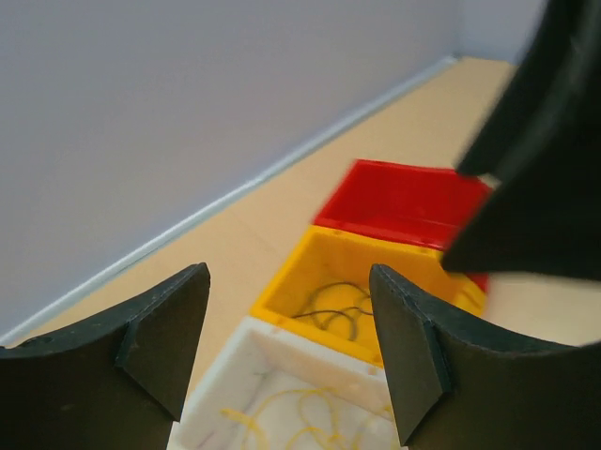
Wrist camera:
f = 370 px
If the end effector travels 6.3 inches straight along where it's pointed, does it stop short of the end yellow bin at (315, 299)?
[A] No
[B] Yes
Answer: [A] No
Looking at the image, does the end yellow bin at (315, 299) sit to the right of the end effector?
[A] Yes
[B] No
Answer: [A] Yes
